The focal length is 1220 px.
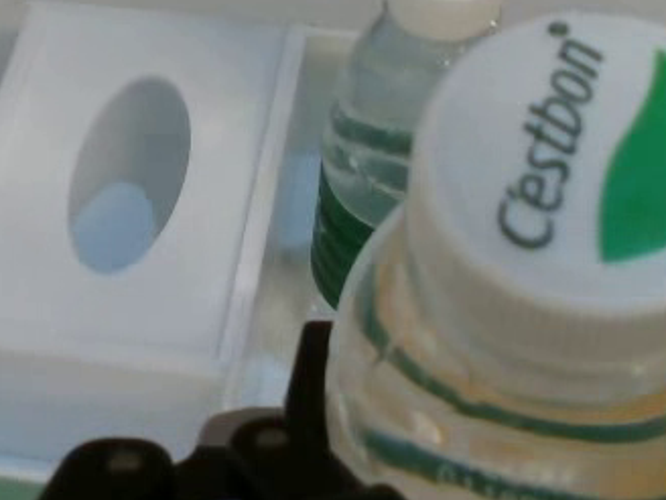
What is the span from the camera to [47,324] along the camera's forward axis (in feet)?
1.276

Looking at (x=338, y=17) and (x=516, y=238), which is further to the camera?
(x=338, y=17)

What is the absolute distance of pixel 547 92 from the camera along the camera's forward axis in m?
0.120

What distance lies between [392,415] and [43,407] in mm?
288

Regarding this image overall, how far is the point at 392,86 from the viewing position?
0.352 meters

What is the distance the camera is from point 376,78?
35.4 centimetres

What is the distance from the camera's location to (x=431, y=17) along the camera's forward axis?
327 millimetres

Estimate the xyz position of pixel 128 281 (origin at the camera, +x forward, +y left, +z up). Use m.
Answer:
(0.399, 0.066, -0.010)

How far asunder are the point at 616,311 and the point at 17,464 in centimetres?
36.7

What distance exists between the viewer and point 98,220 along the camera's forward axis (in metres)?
0.495

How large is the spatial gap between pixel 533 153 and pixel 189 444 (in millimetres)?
306

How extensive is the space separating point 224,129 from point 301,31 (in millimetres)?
55

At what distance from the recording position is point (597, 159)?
0.117m

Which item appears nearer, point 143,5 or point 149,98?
point 149,98

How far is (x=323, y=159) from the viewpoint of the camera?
1.291ft

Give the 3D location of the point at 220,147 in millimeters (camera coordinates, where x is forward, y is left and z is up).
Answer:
(432, 40, 36)

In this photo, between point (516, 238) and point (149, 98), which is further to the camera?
point (149, 98)
